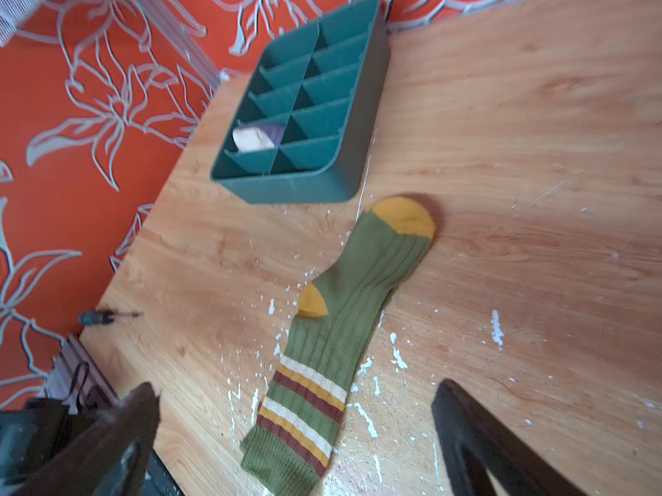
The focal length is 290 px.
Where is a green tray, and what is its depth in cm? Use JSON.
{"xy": [296, 187], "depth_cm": 38.9}
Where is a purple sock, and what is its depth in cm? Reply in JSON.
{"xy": [256, 136], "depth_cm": 45.1}
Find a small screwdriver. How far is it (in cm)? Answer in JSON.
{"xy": [100, 317], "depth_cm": 58.5}
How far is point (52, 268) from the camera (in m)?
0.636
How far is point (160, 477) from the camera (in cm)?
37.7
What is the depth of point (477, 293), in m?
0.272
